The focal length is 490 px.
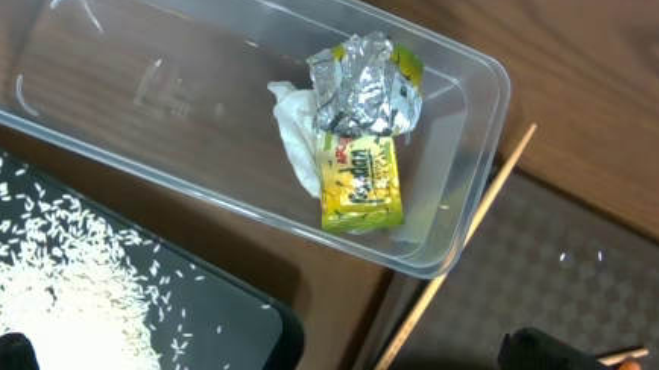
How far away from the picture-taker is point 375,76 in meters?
0.268

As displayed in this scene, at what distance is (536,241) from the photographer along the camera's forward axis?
0.391 meters

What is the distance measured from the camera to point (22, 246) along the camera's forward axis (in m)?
0.314

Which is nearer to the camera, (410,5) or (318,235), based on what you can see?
(318,235)

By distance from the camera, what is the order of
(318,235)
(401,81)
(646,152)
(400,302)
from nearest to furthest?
(401,81), (318,235), (400,302), (646,152)

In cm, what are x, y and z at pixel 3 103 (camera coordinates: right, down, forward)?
(-22.8, -5.7, 32.0)

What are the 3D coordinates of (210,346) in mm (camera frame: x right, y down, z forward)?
(-83, 113, 337)

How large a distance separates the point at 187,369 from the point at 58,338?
9.0 centimetres

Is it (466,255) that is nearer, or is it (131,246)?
(131,246)

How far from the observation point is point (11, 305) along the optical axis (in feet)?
1.016

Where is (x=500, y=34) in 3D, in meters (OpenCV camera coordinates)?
(0.133, -0.119, 0.406)

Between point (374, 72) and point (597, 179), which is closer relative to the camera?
point (374, 72)

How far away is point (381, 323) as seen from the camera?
360 mm

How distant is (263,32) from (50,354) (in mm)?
265

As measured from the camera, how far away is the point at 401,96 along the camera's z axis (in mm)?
268

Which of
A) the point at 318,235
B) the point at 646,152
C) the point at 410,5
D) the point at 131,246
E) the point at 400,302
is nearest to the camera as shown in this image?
the point at 318,235

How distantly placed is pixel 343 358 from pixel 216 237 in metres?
0.126

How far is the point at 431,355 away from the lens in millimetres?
367

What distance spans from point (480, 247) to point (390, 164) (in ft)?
0.330

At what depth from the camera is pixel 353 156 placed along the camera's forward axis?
333mm

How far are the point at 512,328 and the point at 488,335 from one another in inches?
0.79

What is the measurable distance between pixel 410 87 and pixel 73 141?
18.4 cm

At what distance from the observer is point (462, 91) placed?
1.041 feet
